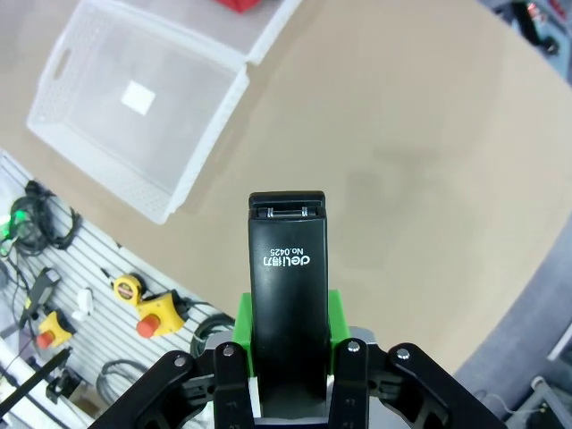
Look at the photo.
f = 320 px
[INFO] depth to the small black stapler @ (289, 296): 4.3 inches
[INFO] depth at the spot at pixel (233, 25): 14.7 inches
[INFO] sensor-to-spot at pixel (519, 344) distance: 54.2 inches
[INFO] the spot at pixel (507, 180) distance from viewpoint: 15.0 inches
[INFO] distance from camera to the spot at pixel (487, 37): 13.2 inches
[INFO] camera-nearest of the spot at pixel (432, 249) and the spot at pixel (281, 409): The spot at pixel (281, 409)
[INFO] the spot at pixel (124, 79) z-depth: 15.9 inches
